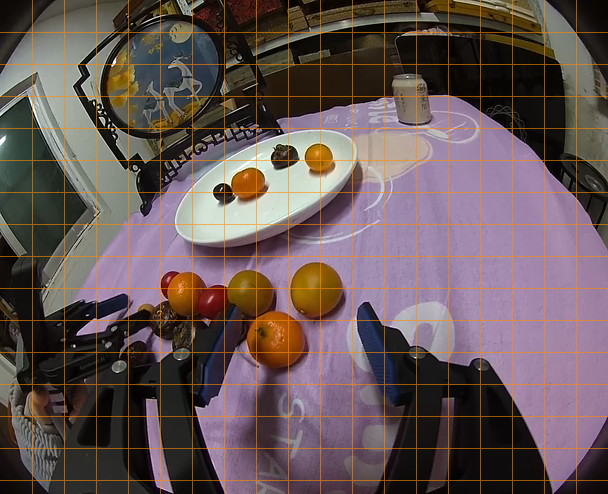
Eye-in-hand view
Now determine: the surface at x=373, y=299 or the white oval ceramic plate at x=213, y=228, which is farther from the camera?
the white oval ceramic plate at x=213, y=228
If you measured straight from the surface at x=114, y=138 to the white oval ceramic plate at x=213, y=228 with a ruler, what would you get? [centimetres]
44.2 centimetres
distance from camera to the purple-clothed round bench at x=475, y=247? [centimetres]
14.7 centimetres
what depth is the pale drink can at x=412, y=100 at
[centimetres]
30.3 centimetres
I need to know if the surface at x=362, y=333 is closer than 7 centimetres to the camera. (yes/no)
no
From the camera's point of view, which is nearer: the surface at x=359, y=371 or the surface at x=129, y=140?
the surface at x=359, y=371
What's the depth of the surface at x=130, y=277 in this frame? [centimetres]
29.2 centimetres
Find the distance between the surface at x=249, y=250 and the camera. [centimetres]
23.8 centimetres
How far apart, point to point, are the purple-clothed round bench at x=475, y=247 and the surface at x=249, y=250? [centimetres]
21.0 centimetres
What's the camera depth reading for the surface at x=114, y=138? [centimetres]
38.9 centimetres
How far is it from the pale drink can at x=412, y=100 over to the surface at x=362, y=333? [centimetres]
38.5 centimetres
